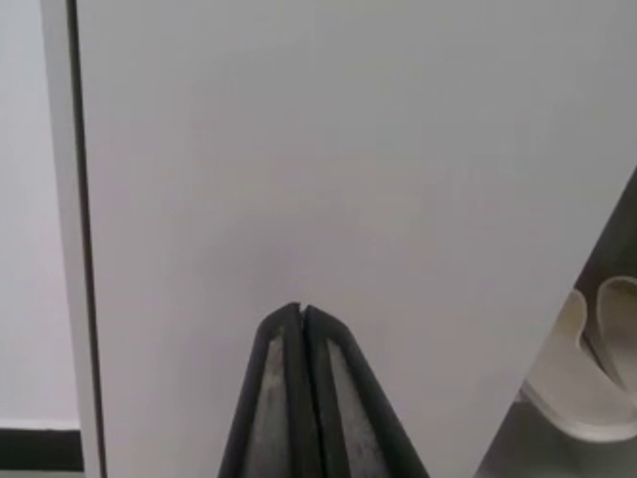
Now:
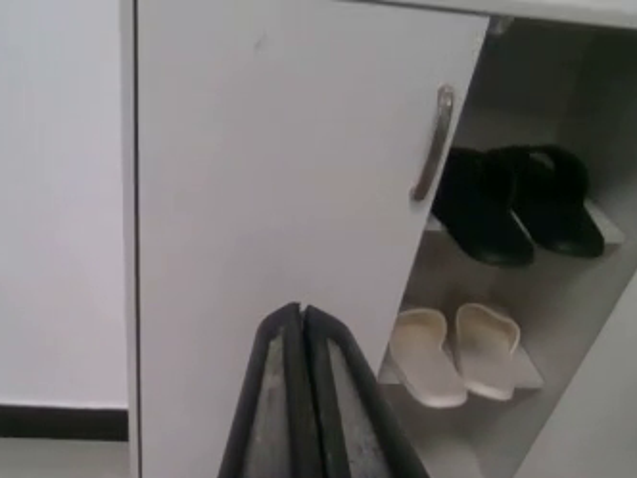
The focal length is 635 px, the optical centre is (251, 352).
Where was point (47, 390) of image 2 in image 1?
out of view
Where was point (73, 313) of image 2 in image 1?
[17, 296]
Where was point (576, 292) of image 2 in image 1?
out of view
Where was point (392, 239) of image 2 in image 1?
[601, 107]
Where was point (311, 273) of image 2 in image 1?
[423, 186]
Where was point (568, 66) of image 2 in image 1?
out of view
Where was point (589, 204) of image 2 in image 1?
out of view
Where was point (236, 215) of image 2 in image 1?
[273, 37]
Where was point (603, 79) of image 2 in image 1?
out of view
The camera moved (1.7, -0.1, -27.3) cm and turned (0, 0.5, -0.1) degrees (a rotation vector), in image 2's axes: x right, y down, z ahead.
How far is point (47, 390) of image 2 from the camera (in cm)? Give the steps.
Same point in image 1: out of view, so can't triangulate
Depth ~ 96.0 cm
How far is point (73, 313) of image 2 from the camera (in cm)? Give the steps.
Same point in image 1: (17, 296)
Lens distortion: small
Without the rotation = (17, 296) rotated by (0, -0.5, 0.1) degrees = (11, 295)
Parallax in x = 11 - 73 = -62 px
Pixels from centre = 11 - 251 = -240 px
Depth = (focal length * move right - pixels from centre * move ahead) / parallax = (635 * 1.7 - (-240) * (-27.3)) / (-62) = (1079.5 - 6552) / (-62) = -5472.5 / (-62) = 88.3 cm
